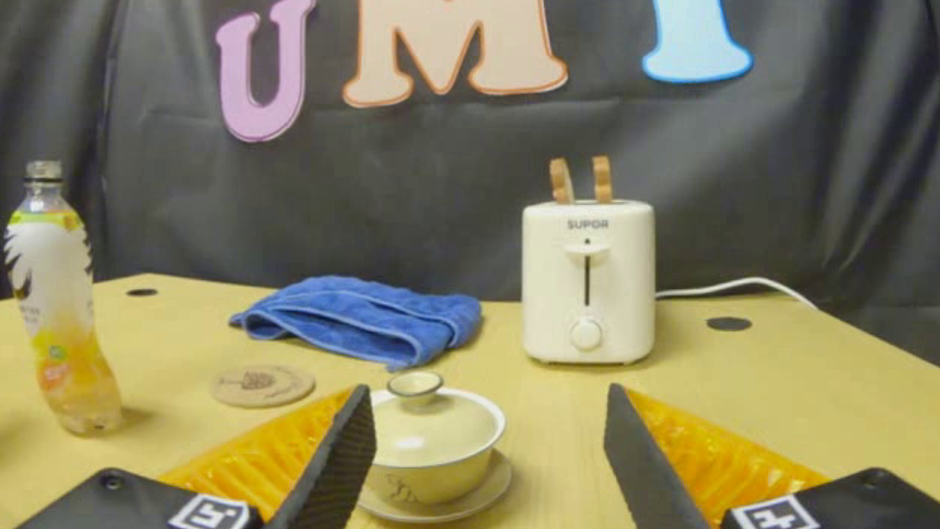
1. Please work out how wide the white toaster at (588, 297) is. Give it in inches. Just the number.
5.4
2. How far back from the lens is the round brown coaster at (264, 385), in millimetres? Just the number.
391
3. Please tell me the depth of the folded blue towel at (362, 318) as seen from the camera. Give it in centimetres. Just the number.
53.5
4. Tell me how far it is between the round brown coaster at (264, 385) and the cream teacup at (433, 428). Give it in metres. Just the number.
0.265
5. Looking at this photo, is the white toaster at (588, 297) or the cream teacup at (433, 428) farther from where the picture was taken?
white toaster
